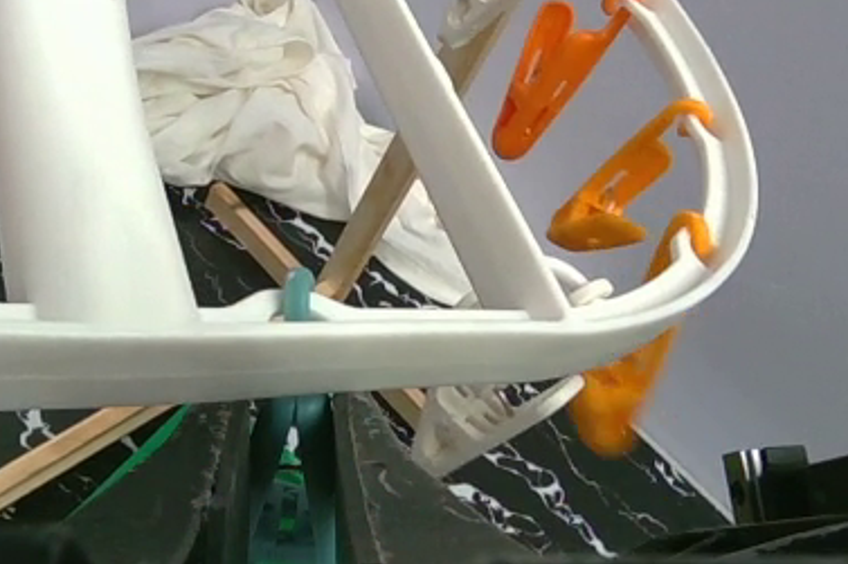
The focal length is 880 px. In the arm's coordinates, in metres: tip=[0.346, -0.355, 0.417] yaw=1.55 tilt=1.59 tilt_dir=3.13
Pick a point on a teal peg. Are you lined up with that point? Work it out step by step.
Teal peg: at (304, 524)
Going straight down, the gripper lands at: (300, 402)
Gap right in the picture: about 0.001 m
Gap up in the picture: about -0.022 m
Picture right, in the arm's axes = (cos(yaw), sin(yaw)) = (cos(1.55), sin(1.55)) = (0.021, 1.000)
Picture up, in the arm's axes = (-sin(yaw), cos(yaw)) = (-1.000, 0.021)
Move = gap right * picture right + gap up * picture up = 0.001 * (0.021, 1.000) + (-0.022) * (-1.000, 0.021) = (0.022, 0.001) m
Target = tip + move = (0.346, -0.355) + (0.022, 0.001) = (0.368, -0.354) m
Length of the move = sqrt(0.022^2 + 0.001^2) = 0.022 m
Lined up (within 0.02 m)? 0.022 >= 0.02, so no
